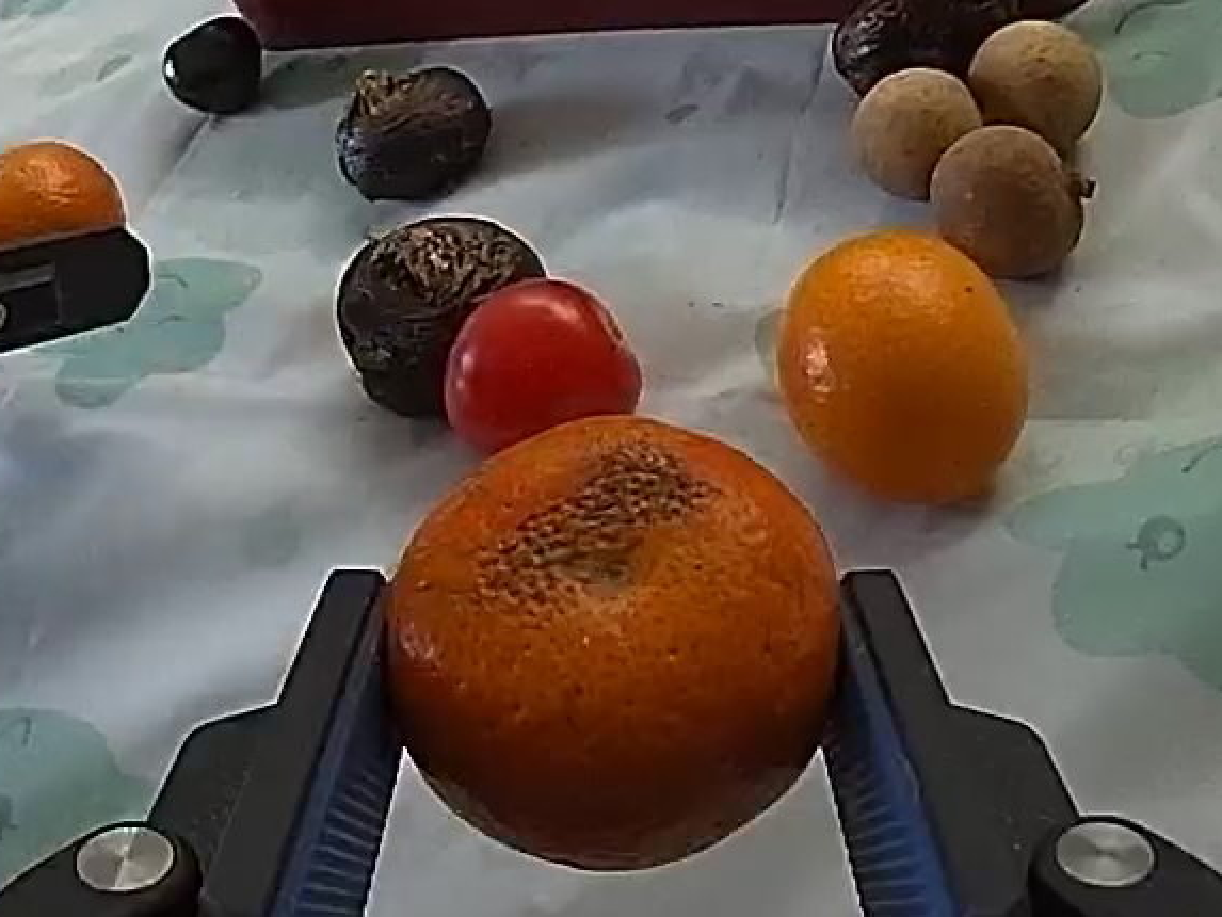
Q1. Would swinging the camera left bring the dark wrinkled fruit at (410, 291) closer to the middle of the image?
A1. Yes.

Q2. If objects are stored in an array ordered by image column, with index 0 at the left, which gets the last index: the dark wrinkled fruit at (410, 291) or the small orange at (896, 357)?
A2. The small orange.

Q3. Would pushing the small orange at (896, 357) to the right, as seen from the camera, move it toward the red tomato at (540, 357)?
A3. No.

